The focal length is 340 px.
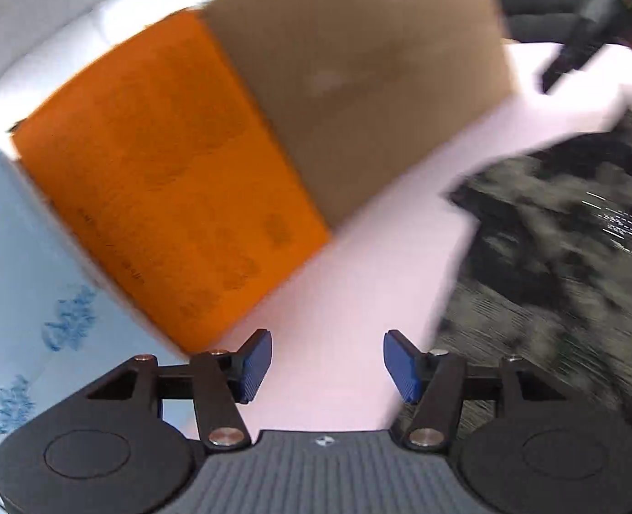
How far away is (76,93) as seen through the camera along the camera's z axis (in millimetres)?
211

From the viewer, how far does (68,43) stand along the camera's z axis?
251.1 centimetres

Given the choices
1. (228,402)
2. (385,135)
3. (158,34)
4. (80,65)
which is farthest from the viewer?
(80,65)

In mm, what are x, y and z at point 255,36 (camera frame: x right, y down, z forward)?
(-59, -208, 276)

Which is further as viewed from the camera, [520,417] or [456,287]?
[456,287]

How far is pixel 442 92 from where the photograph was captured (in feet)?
1.307

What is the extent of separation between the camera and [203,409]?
73 mm

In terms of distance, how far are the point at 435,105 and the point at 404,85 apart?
0.059 metres

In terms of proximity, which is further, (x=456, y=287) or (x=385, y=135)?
(x=385, y=135)

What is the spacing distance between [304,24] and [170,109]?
6.20 inches

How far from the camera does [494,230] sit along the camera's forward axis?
0.272 metres

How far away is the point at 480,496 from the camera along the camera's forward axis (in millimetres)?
43

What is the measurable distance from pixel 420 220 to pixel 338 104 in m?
0.151

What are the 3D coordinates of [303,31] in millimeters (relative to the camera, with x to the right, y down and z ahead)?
(-15, -225, 293)

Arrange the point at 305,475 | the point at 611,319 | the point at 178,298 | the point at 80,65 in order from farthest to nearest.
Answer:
the point at 80,65, the point at 178,298, the point at 611,319, the point at 305,475

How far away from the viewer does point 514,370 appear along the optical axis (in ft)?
0.282

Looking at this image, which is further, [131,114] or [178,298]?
[178,298]

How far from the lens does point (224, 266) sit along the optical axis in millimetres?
331

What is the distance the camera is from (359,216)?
15.79 inches

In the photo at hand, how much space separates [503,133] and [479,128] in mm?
47

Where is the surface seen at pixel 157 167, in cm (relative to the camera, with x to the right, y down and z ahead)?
(-13.7, -7.7, 27.0)

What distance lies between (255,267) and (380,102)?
0.231 metres

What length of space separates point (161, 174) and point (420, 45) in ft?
1.095
